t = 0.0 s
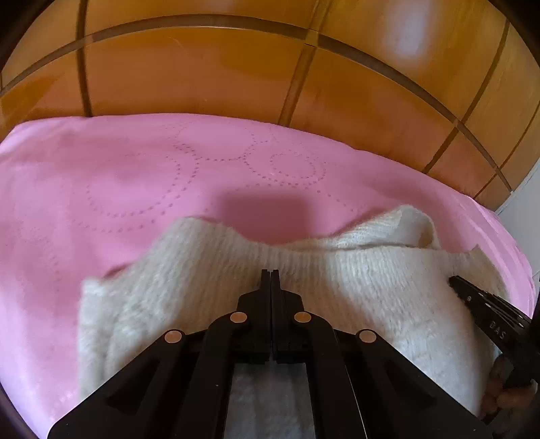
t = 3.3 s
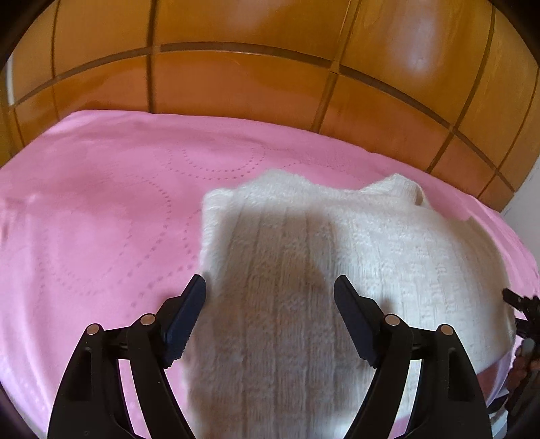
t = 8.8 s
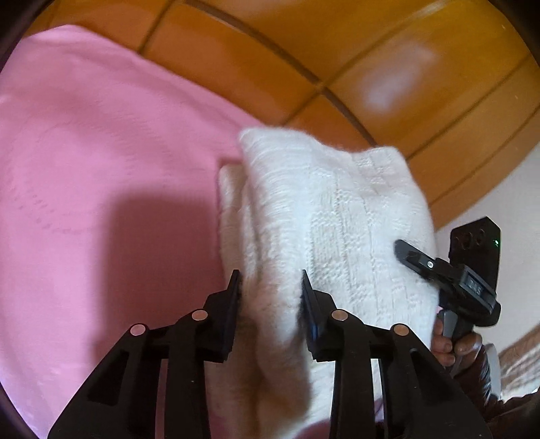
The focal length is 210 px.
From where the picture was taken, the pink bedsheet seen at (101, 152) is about fourteen centimetres away.
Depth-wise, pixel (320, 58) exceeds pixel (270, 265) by twenty centimetres.
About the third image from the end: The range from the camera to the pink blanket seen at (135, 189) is sixteen centimetres.
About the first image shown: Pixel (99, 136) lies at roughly twenty centimetres from the camera.
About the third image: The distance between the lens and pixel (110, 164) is fifteen centimetres.
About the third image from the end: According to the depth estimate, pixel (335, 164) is twenty-seven centimetres from the camera.
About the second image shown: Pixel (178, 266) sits seventeen centimetres from the camera.
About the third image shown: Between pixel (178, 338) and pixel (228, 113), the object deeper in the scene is pixel (228, 113).
